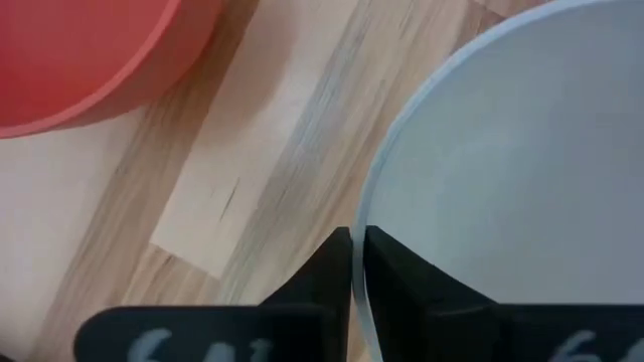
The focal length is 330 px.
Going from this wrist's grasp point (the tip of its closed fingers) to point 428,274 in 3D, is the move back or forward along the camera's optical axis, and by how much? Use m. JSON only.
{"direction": "back", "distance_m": 0.039}

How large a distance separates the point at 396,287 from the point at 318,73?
0.122 m

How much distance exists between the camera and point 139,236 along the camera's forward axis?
0.179 meters

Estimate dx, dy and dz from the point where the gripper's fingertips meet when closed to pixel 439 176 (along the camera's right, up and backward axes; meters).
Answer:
(0.031, 0.022, -0.006)

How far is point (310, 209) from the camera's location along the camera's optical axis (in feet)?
0.561

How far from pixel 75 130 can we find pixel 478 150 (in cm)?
19.9

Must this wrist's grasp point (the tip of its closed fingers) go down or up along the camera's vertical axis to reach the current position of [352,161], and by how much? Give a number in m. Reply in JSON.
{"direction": "up", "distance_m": 0.031}

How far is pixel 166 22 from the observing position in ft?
0.303

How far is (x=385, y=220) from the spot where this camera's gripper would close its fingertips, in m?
0.013

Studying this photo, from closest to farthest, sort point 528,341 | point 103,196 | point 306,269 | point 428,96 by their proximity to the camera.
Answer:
1. point 528,341
2. point 306,269
3. point 428,96
4. point 103,196

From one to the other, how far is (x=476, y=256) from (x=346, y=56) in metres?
0.109

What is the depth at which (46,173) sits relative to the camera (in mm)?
178

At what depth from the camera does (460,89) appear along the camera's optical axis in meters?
0.103

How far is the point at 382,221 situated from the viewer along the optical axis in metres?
0.112

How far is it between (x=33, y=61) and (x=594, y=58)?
22.8 centimetres

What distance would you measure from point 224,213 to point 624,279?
0.183 m

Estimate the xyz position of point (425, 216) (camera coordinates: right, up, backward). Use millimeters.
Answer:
(37, -12, -119)

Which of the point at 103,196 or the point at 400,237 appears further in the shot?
the point at 103,196

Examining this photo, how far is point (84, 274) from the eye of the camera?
0.183 m

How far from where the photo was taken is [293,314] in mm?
35

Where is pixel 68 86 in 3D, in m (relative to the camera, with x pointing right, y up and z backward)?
(-0.118, 0.045, -0.149)

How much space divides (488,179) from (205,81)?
0.140m

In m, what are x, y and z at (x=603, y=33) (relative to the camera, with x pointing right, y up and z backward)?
(0.086, 0.046, -0.099)

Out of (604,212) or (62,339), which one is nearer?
(604,212)

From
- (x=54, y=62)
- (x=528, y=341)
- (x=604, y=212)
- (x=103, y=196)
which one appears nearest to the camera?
(x=528, y=341)

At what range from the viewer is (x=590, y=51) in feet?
0.336

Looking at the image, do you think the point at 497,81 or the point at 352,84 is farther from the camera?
the point at 352,84
